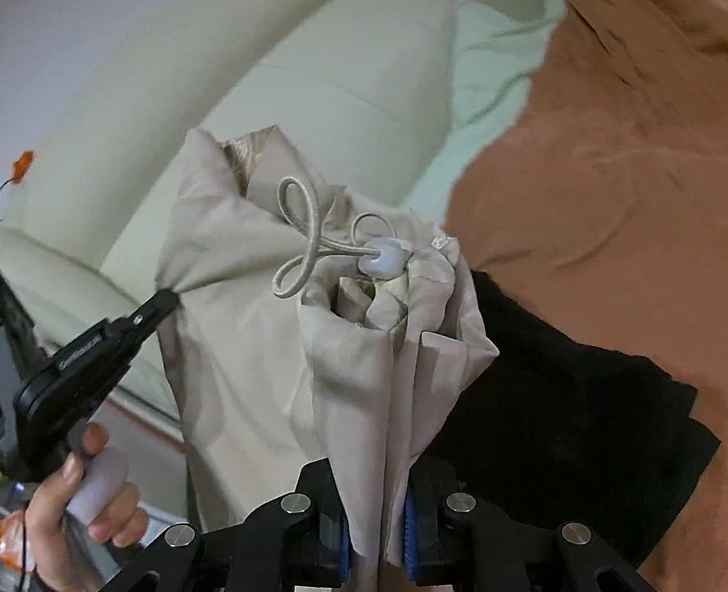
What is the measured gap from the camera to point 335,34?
1.758ft

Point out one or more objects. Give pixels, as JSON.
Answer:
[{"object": "rust blanket", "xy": [706, 217]}]

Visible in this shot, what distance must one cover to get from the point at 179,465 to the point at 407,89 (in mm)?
678

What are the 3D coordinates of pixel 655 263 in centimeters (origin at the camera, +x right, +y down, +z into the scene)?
(23.1, -3.2, 23.5)

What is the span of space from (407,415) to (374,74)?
23.86 inches

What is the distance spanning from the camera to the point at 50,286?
1.341 ft

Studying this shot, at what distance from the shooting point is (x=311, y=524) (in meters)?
0.072

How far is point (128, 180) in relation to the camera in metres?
0.488

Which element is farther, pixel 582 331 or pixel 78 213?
pixel 78 213

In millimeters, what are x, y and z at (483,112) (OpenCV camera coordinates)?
(178, -283, 508)

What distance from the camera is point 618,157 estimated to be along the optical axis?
289 mm

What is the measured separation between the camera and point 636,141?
0.927 ft

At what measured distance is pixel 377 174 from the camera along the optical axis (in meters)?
0.562

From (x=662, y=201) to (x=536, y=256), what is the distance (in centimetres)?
14.1

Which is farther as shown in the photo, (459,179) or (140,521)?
(459,179)

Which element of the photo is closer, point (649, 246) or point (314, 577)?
point (314, 577)

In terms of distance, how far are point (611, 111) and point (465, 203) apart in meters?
0.224

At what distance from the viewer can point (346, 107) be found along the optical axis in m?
0.544
